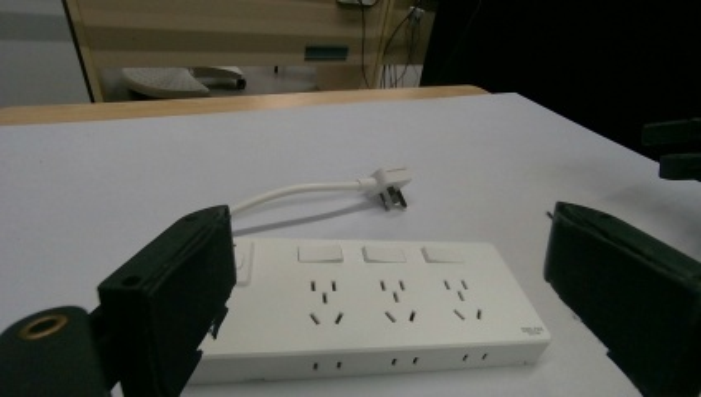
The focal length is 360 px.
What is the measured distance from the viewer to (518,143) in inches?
20.12

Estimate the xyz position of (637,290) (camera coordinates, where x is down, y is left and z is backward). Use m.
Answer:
(0.018, -0.055, -0.069)

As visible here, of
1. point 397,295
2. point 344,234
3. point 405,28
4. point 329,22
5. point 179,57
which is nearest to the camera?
point 397,295

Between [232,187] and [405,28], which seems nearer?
[232,187]

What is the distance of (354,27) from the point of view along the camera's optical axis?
161.2 cm

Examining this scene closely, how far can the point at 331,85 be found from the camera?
2125 mm

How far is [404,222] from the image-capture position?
1.061 ft

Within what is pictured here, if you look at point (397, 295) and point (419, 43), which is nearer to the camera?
point (397, 295)

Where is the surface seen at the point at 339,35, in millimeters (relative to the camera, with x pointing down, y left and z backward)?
(-731, 50, -1603)

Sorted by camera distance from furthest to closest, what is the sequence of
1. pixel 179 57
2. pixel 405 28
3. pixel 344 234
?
pixel 405 28 > pixel 179 57 > pixel 344 234

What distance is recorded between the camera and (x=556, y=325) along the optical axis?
0.831ft

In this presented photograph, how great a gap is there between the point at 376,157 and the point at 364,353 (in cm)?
25.5

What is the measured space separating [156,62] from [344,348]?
146.3 cm

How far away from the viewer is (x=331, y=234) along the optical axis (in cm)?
29.6

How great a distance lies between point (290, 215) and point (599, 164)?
1.456 ft

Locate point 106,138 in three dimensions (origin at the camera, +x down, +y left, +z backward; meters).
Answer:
(-0.060, 0.243, -0.354)

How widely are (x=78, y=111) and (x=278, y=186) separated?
285mm

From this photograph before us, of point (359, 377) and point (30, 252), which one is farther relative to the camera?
point (30, 252)

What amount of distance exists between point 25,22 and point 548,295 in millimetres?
1463

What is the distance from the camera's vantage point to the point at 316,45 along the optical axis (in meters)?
1.58

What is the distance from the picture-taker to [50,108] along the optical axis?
1.381 feet

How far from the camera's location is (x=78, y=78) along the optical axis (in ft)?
3.86

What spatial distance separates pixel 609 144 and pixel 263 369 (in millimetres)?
617
